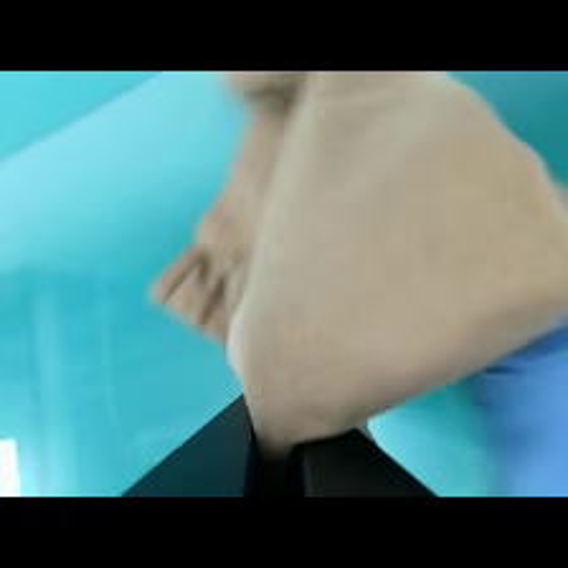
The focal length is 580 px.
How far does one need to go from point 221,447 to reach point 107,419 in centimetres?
34.3

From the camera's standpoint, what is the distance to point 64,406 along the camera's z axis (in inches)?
18.41

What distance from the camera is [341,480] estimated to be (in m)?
0.109

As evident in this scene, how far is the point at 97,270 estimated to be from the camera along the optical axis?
45.3 cm

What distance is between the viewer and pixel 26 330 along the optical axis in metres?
0.491

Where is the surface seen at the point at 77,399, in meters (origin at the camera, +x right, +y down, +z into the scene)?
(-0.135, 0.067, 0.462)

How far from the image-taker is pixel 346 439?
12.6 cm

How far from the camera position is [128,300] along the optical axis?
442 millimetres

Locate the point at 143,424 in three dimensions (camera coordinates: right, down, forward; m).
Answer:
(-0.077, 0.081, 0.431)

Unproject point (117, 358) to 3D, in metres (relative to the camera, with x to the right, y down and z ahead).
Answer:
(-0.099, 0.033, 0.445)

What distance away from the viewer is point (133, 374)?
0.438m

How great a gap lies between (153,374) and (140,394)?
2.0 cm

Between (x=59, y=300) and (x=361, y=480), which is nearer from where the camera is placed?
(x=361, y=480)

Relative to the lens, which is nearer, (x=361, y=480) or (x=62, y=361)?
(x=361, y=480)

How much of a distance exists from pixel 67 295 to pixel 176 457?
378 mm

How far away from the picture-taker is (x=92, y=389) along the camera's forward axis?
0.456 meters

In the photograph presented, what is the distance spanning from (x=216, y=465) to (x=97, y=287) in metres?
0.361

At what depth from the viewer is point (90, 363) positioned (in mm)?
458

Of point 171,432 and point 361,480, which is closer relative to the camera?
point 361,480

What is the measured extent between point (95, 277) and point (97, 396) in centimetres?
9.3

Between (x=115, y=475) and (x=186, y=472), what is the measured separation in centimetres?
35.0
